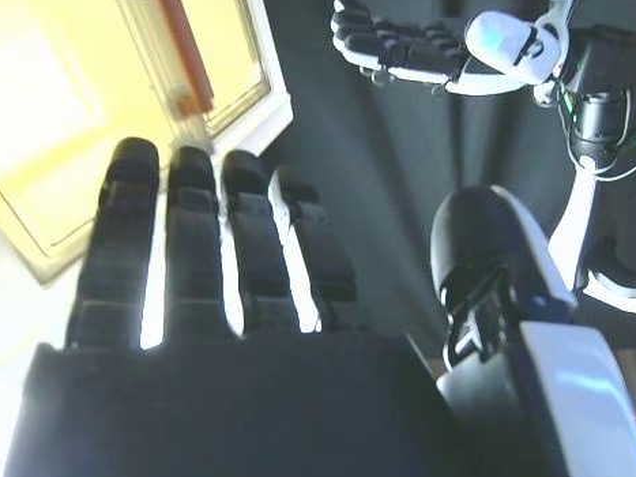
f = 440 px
Given 38 centimetres, is pixel x=324, y=120 nearer the camera than that? Return JSON.
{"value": false}

Given 20 centimetres, is pixel x=586, y=153 nearer the camera than that? Return JSON.
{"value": false}

Given 70 centimetres, is pixel x=584, y=71 nearer the camera than that? Return JSON.
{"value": true}

Given 60 centimetres, is pixel x=435, y=179 nearer the camera than that? Return JSON.
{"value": false}

Given 40 centimetres, is pixel x=403, y=180 nearer the camera than that? Return JSON.
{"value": false}

Given 42 centimetres, is pixel x=406, y=135 nearer the camera than that? Return JSON.
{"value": false}

Is it more than 100 centimetres from the camera to pixel x=593, y=266? Return JSON.
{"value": false}

